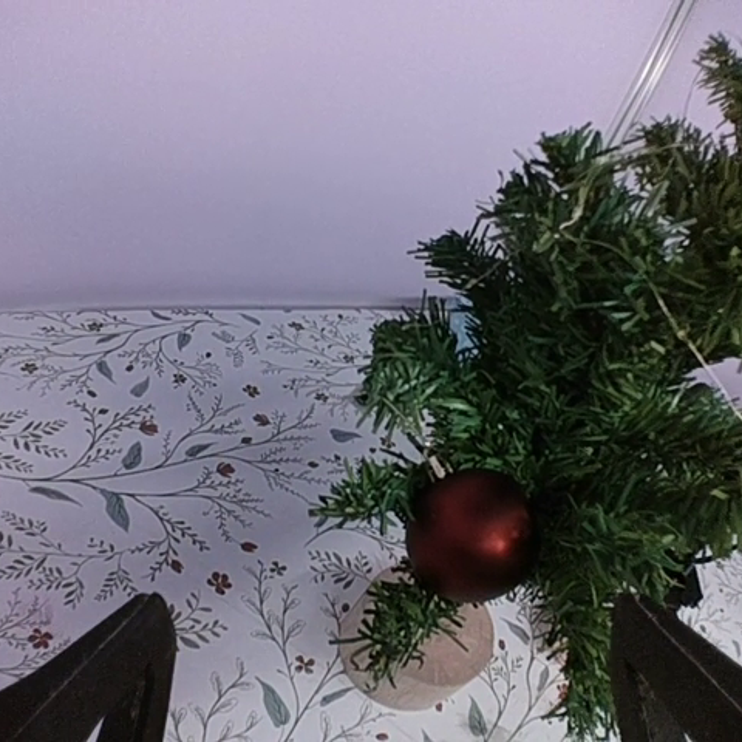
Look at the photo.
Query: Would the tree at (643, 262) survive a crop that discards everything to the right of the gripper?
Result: no
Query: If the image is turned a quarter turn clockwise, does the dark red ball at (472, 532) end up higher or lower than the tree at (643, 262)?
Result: higher
